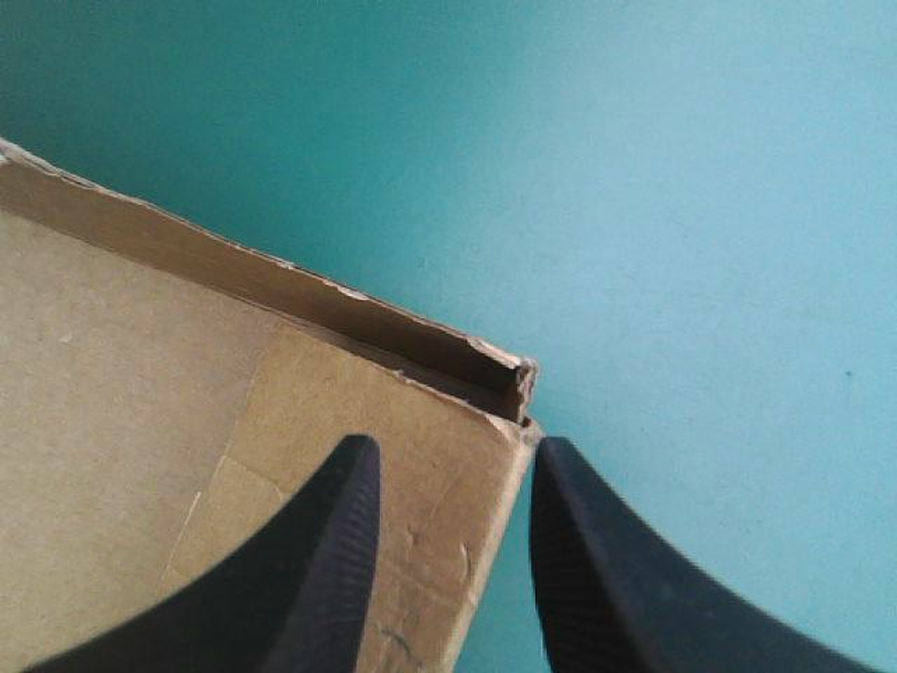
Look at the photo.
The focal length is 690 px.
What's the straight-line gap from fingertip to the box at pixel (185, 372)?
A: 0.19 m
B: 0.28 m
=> A: 0.19 m
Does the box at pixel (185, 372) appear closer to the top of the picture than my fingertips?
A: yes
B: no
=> A: yes
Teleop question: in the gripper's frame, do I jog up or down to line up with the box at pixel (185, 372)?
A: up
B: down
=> B: down
